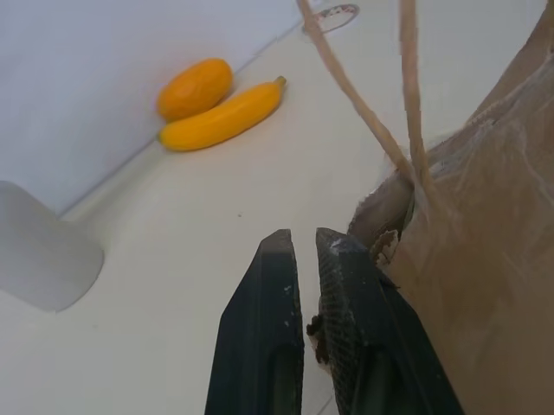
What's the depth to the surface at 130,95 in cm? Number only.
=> 45.9
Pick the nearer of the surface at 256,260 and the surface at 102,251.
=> surface at 256,260
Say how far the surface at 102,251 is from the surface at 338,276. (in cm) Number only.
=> 34.9
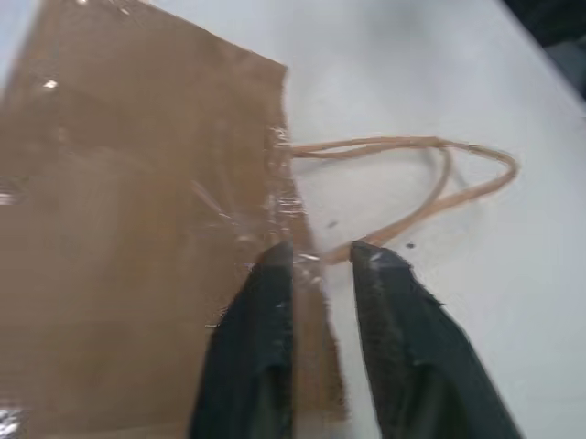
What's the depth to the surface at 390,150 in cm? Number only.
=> 19.5
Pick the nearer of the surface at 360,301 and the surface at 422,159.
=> surface at 360,301
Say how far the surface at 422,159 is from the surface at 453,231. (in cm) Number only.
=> 4.4
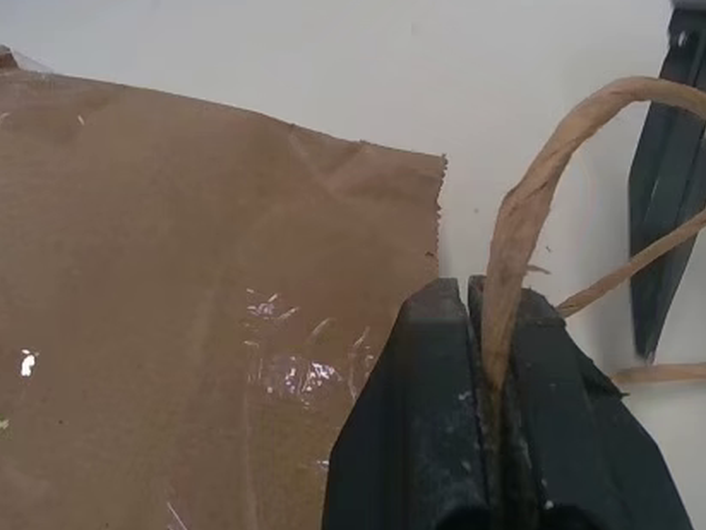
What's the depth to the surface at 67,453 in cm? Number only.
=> 11.1
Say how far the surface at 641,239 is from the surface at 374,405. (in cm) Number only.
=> 11.6
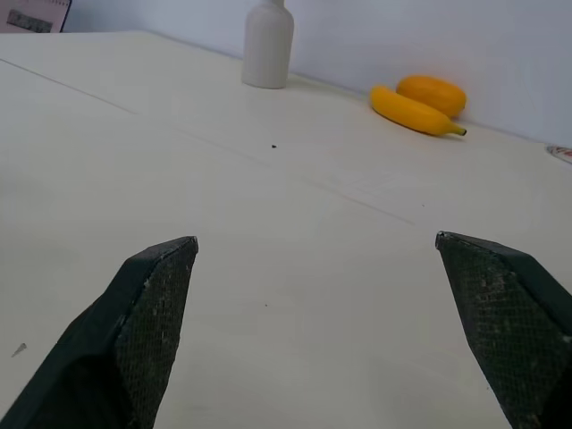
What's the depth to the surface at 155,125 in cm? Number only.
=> 37.3
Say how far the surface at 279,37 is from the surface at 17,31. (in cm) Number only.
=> 83.2
